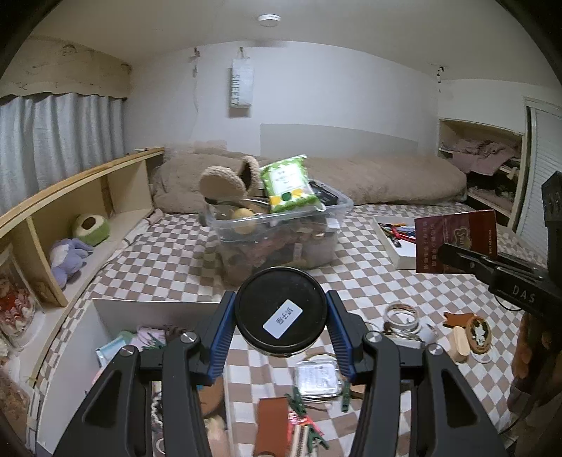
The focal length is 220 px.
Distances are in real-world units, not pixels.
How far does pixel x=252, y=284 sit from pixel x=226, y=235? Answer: ~392 mm
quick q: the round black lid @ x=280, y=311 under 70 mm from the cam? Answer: no
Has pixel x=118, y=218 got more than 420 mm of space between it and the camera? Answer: yes
